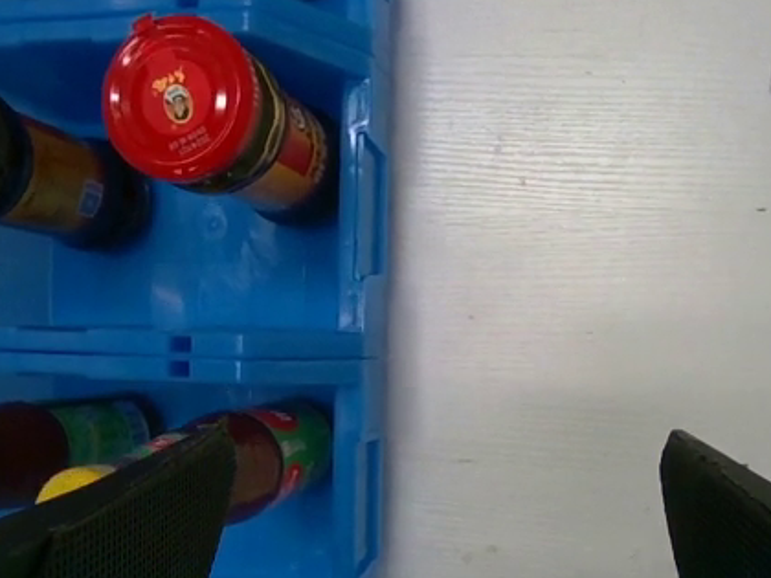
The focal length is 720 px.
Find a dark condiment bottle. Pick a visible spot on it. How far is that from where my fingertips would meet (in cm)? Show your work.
Where the fingertips would meet: at (445, 445), depth ≈ 14.9 cm
Dark condiment bottle: at (195, 114), depth ≈ 28.2 cm
Forward = object depth - fingertip depth = 28.2 - 14.9 = 13.3 cm
Right of the fingertips ≈ -10.5 cm
Down from the fingertips ≈ -11.6 cm
Distance = √(forward² + right² + down²) = √(13.3² + (-10.5)² + (-11.6)²) = 20.5 cm
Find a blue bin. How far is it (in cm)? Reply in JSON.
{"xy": [232, 309], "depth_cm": 43.0}
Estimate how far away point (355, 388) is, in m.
0.361
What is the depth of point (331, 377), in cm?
34.6
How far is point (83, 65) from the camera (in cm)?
34.9
